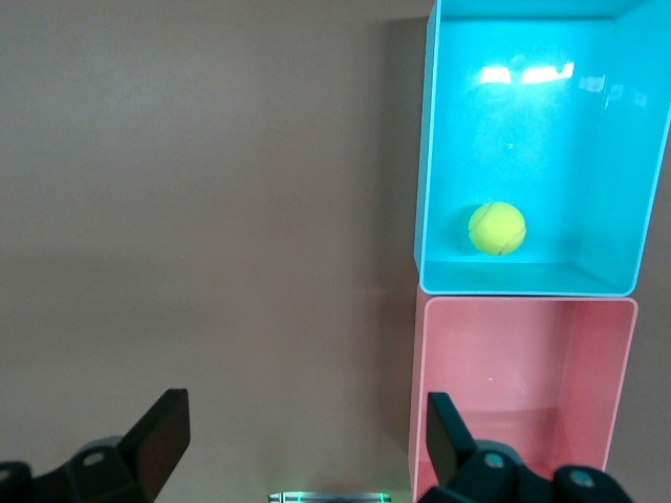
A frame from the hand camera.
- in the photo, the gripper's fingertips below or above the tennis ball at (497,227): below
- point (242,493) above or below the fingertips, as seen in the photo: below
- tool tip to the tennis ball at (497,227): 0.377 m
